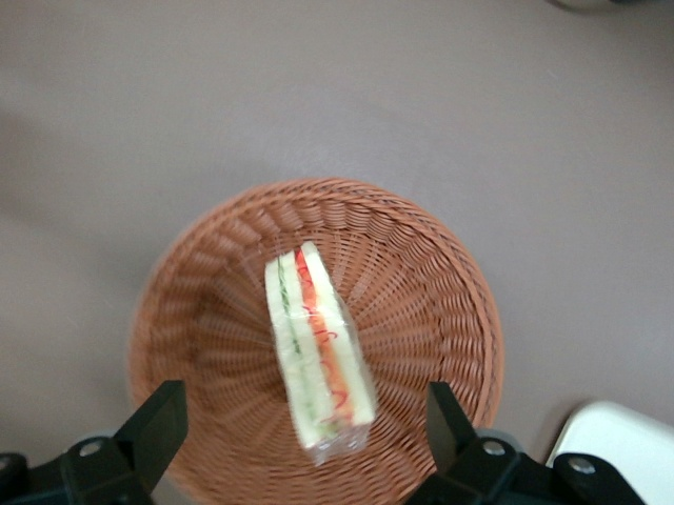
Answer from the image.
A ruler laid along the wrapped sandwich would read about 15.0 cm.
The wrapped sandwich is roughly 5.4 cm across.
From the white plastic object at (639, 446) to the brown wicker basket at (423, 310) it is 25.5 cm.
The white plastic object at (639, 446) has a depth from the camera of 39.1 cm.
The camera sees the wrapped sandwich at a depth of 25.5 cm.
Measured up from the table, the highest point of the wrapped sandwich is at 12.9 cm.
